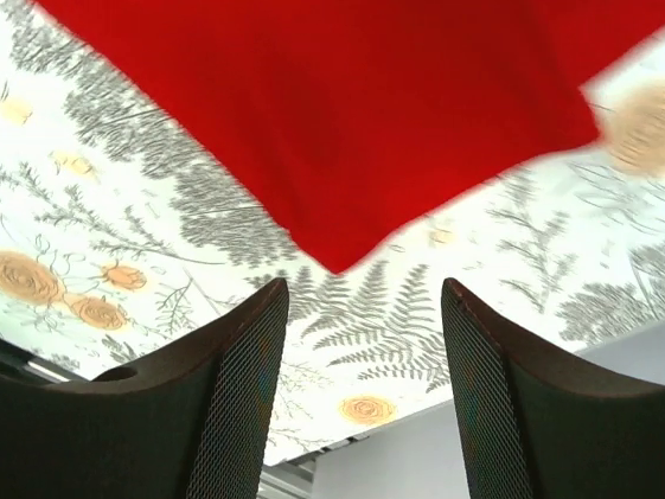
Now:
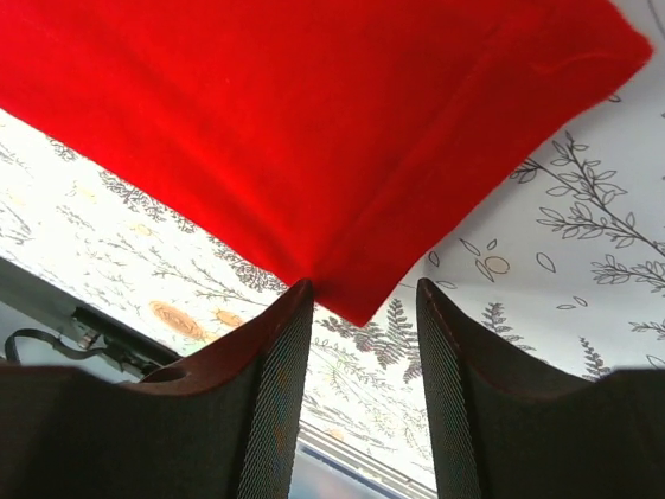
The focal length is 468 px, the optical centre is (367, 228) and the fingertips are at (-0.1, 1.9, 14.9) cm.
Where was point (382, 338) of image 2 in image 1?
[308, 294]
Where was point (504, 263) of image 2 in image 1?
[447, 235]
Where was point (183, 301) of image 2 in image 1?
[61, 254]
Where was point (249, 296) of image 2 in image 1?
[179, 251]
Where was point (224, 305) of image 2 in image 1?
[131, 260]
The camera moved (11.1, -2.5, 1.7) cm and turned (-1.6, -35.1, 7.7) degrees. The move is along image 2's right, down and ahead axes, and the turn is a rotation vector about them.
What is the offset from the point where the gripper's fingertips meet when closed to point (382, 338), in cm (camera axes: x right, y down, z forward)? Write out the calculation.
In image 1: (308, 294)
Lens distortion: small
Without the rotation = (308, 294) rotated by (1.6, 35.1, -7.7) degrees = (624, 275)
Disparity in x = 624 − 382 = 242 px
Pixels from centre = 624 − 367 = 257 px
Depth = (focal length × move right − pixels from centre × move ahead) ÷ disparity = (468 × 11.1 − 257 × 1.7) ÷ 242 = (5194.8 − 436.9) ÷ 242 = 4757.9 ÷ 242 = 19.7 cm
Right of the camera = (x − centre x) × depth ÷ focal length = (382 − 367) × 19.7 ÷ 468 = 0.6 cm
Down from the camera = (y − centre y) × depth ÷ focal length = (338 − 228) × 19.7 ÷ 468 = 4.6 cm
From the fingertips = (right, down, depth) − fingertips = (0.6, 4.6, 19.7) − (-0.1, 1.9, 14.9) = (0.7, 2.7, 4.8) cm
Between the fingers? no
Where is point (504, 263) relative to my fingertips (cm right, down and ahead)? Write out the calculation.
In image 1: (447, 235)
Lens distortion: small
Without the rotation = (447, 235) rotated by (1.6, 35.1, -7.7) degrees = (830, 182)
Disparity in x = 830 − 504 = 326 px
Pixels from centre = 830 − 367 = 463 px
Depth = (focal length × move right − pixels from centre × move ahead) ÷ disparity = (468 × 11.1 − 463 × 1.7) ÷ 326 = (5194.8 − 787.1) ÷ 326 = 4407.7 ÷ 326 = 13.5 cm
Right of the camera = (x − centre x) × depth ÷ focal length = (504 − 367) × 13.5 ÷ 468 = 4.0 cm
Down from the camera = (y − centre y) × depth ÷ focal length = (263 − 228) × 13.5 ÷ 468 = 1.0 cm
From the fingertips = (right, down, depth) − fingertips = (4.0, 1.0, 13.5) − (-0.1, 1.9, 14.9) = (4.1, -0.9, -1.4) cm
Between the fingers? maybe
